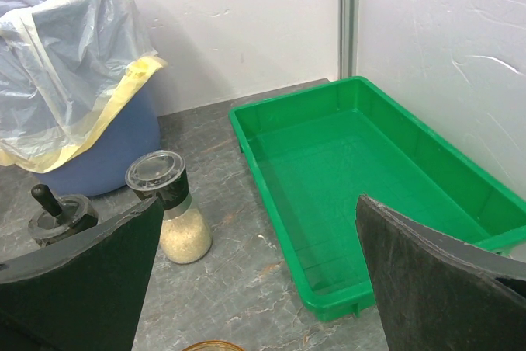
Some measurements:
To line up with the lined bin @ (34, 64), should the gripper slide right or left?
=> left
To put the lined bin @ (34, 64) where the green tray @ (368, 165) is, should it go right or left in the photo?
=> right
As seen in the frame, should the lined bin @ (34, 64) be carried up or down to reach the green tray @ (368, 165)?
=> down
